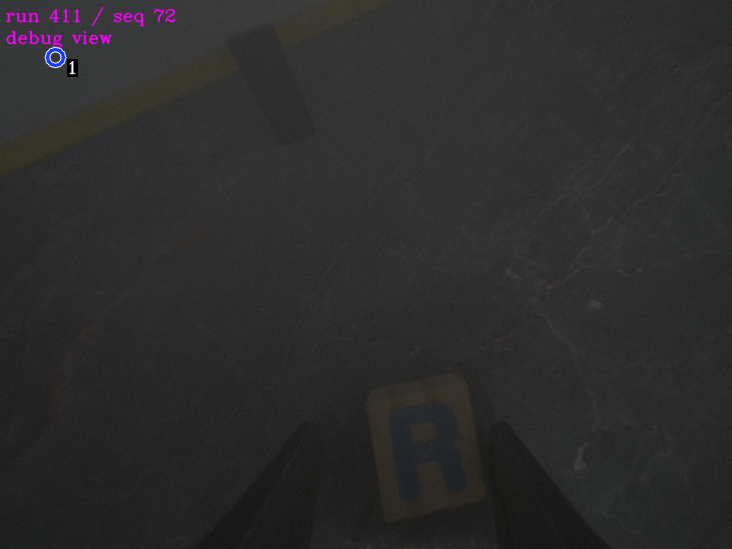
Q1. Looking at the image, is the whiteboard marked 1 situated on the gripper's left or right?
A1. I'd say left.

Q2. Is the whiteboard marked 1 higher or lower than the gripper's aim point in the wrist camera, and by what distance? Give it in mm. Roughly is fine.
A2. I'd say 97 mm up.

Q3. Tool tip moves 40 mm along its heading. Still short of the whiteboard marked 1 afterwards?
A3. nope

